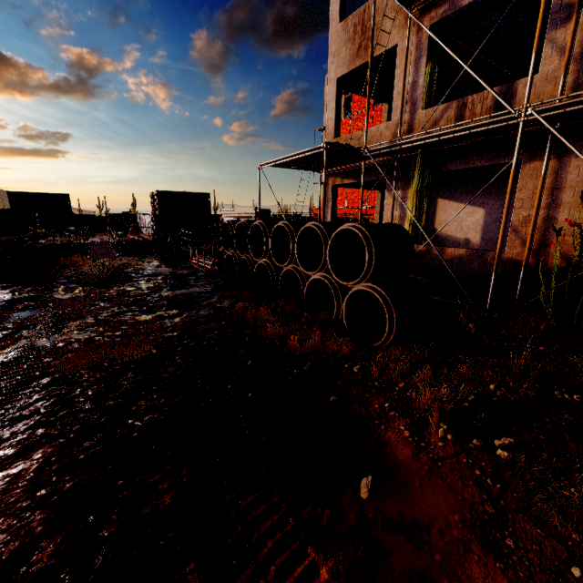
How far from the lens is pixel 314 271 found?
259 inches

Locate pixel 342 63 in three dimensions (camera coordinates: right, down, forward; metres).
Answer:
(1.95, -8.81, 11.26)

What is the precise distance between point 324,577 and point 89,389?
383cm

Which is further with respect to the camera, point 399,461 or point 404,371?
point 404,371

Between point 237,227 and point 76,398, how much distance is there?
711cm

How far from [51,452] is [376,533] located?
321 cm

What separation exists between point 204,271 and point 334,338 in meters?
8.80

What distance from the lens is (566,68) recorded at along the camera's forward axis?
19.6 feet

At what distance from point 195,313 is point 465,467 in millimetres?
6273

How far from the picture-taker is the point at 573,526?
7.28ft

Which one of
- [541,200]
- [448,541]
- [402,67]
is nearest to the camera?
[448,541]

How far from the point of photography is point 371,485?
2723 mm

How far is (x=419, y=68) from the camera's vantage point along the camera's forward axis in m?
8.77

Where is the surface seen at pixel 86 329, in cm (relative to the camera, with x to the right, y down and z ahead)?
(-449, 83, 641)

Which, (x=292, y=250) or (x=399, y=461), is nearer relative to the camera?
(x=399, y=461)

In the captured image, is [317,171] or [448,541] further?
[317,171]

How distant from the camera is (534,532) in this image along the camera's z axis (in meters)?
2.25

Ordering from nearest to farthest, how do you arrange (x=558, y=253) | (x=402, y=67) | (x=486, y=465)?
(x=486, y=465) → (x=558, y=253) → (x=402, y=67)

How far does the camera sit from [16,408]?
3740 millimetres

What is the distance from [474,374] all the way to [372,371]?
4.80ft

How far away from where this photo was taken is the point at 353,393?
406cm

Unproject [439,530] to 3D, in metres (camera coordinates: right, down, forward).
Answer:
(1.19, 1.91, 2.33)

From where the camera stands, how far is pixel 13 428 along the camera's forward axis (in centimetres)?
337
